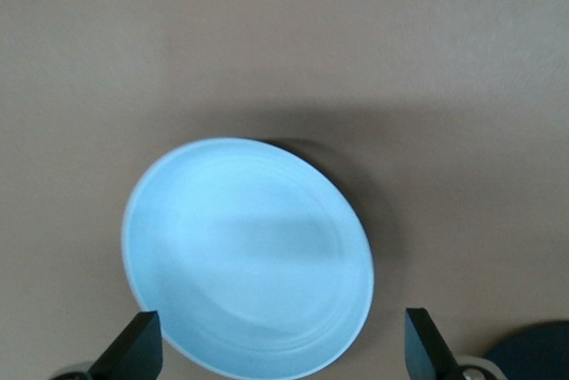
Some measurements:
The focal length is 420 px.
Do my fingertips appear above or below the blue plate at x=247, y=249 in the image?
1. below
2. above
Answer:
1
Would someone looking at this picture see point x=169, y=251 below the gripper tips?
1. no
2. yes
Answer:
1
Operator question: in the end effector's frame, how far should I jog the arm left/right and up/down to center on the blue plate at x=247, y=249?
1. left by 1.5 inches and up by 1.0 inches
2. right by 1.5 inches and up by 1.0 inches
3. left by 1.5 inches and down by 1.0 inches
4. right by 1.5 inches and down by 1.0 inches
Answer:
3
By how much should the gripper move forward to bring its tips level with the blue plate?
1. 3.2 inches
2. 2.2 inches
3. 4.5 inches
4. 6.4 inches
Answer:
4
